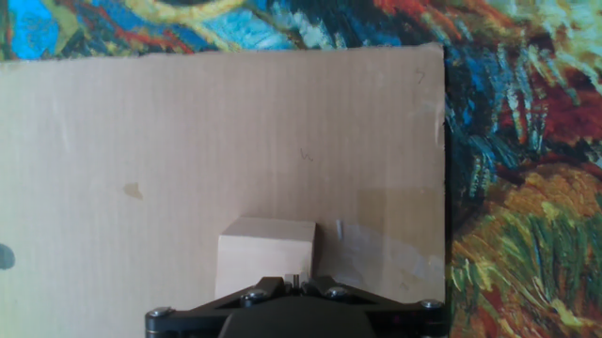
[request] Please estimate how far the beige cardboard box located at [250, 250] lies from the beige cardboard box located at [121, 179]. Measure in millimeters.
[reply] 131
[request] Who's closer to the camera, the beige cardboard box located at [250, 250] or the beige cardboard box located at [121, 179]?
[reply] beige cardboard box located at [250, 250]
